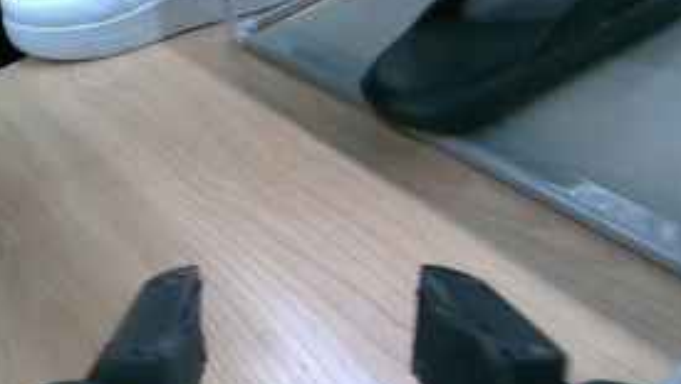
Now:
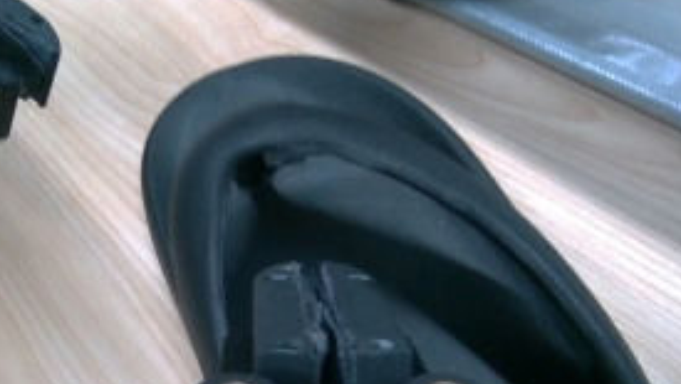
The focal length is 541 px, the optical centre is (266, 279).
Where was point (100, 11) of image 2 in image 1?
[175, 124]
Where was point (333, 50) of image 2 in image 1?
[357, 166]
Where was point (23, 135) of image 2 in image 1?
[108, 207]
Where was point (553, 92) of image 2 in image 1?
[518, 207]
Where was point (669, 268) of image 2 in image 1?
[599, 332]
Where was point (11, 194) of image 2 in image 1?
[96, 251]
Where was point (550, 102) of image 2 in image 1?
[516, 214]
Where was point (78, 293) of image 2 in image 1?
hidden
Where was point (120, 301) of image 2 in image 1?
hidden
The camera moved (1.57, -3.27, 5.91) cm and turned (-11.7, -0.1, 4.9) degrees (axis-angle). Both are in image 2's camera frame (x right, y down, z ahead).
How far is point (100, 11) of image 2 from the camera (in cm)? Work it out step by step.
Match in image 1: (175, 124)
Lens distortion: small
Without the rotation = (175, 124) rotated by (11.7, 0.1, -4.9) degrees = (149, 5)
Parallax in x = 149 - 100 = 49 px
Pixels from centre = 149 - 266 = -117 px
Depth = (focal length * move right - pixels from centre * move ahead) / parallax = (541 * 1.57 - (-117) * 5.91) / 49 = (849.37 - (-691.47)) / 49 = 1540.84 / 49 = 31.4 cm
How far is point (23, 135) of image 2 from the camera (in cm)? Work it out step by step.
Match in image 1: (108, 207)
Lens distortion: small
Without the rotation = (108, 207) rotated by (11.7, 0.1, -4.9) degrees = (91, 105)
Parallax in x = 91 - 23 = 68 px
Pixels from centre = 91 - 266 = -175 px
Depth = (focal length * move right - pixels from centre * move ahead) / parallax = (541 * 1.57 - (-175) * 5.91) / 68 = (849.37 - (-1034.25)) / 68 = 1883.62 / 68 = 27.7 cm
